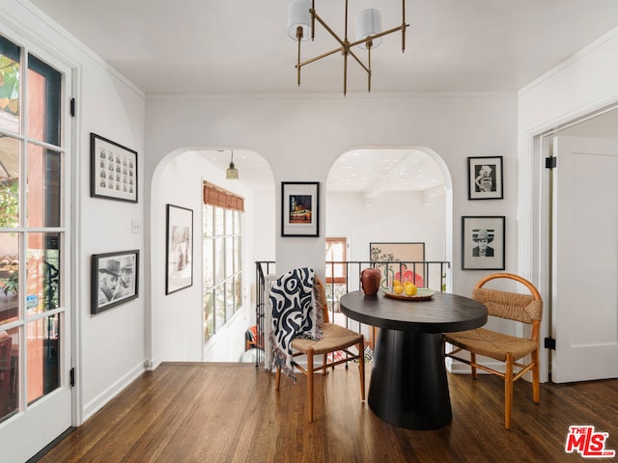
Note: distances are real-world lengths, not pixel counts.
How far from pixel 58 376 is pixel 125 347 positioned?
0.61m

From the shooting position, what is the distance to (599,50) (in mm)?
2082

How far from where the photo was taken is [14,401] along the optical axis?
1684 mm

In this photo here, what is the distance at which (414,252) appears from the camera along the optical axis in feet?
27.0

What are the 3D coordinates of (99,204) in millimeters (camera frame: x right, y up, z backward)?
(-1484, 195, -2311)

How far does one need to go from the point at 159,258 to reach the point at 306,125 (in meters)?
1.88

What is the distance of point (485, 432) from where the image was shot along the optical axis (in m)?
1.99

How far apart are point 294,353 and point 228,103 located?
223cm

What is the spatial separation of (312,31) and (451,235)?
216 centimetres

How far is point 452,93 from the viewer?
2.84 m

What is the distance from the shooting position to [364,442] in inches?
74.6

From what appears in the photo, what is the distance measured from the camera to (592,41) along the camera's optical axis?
2.09m

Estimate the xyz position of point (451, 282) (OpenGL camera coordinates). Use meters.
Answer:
(1.26, -0.45, -2.89)

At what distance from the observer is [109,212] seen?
95.0 inches

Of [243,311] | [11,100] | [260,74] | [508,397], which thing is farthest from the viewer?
[243,311]

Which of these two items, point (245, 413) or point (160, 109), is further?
point (160, 109)

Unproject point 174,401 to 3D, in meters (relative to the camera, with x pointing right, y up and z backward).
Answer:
(-0.98, -1.24, -2.37)

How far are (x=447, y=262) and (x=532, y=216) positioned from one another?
759 millimetres

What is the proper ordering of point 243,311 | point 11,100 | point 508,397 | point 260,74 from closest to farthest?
1. point 11,100
2. point 508,397
3. point 260,74
4. point 243,311

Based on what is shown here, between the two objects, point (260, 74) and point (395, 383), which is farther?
point (260, 74)

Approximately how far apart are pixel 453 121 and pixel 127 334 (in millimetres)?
3290

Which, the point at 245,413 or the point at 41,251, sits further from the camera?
the point at 245,413

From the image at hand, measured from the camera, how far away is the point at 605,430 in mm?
2029
